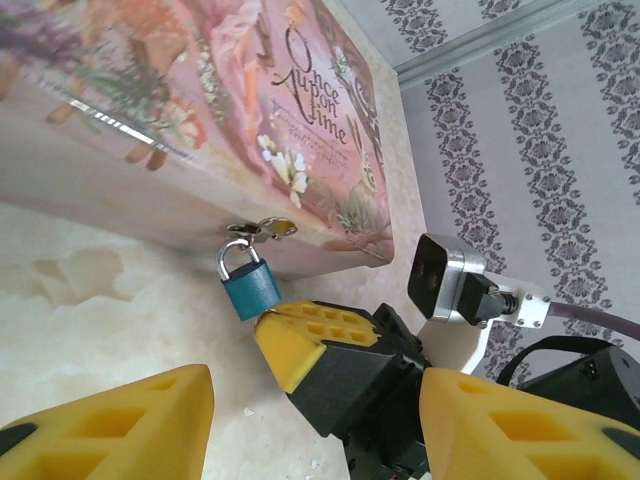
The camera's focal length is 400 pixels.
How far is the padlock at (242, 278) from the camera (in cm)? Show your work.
Real span: about 2.4 cm
Opposite edges: (224, 287), (267, 266)
Apparent span = sqrt((267 - 224)^2 + (287 - 266)^2) = 48 px
Depth = focal length * real span / apparent span = 400 * 2.4 / 48 = 20.0 cm
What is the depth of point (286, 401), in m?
0.278
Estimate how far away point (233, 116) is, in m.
0.160
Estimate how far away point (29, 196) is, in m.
0.153
